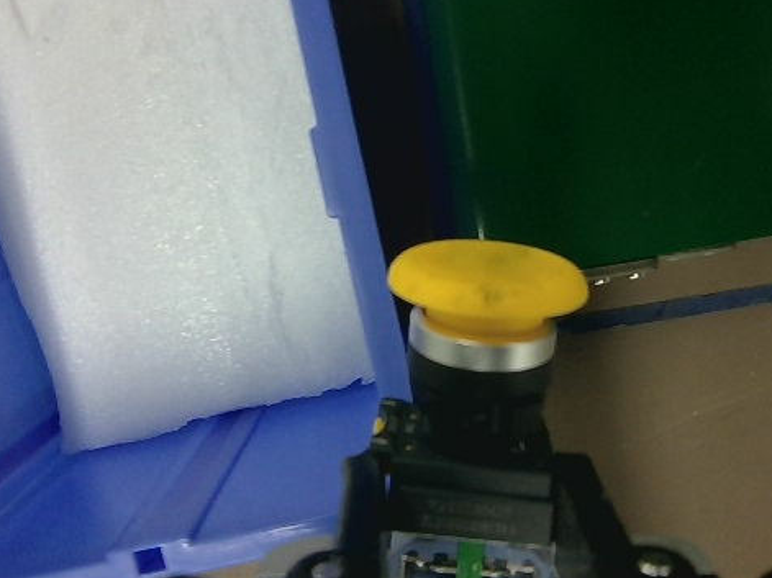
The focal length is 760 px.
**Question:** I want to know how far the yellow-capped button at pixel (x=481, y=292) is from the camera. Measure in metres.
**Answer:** 0.152 m.

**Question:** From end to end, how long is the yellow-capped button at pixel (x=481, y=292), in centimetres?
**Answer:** 4.2 cm.

